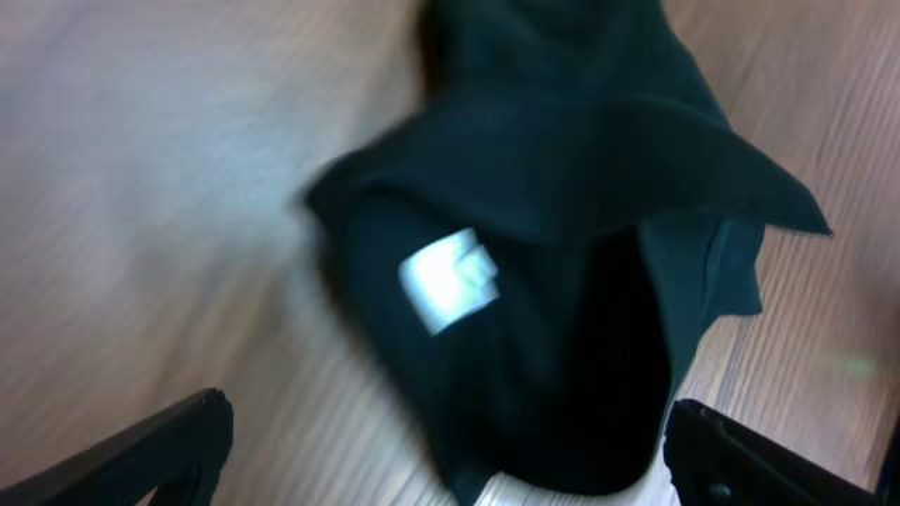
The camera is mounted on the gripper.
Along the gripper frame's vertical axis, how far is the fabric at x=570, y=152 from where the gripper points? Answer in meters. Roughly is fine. Move the gripper 0.03 m up.
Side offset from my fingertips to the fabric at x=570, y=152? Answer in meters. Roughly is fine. Best guess: 0.04 m to the right.
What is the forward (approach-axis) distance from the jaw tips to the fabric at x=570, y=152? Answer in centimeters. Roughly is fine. 9 cm or so.
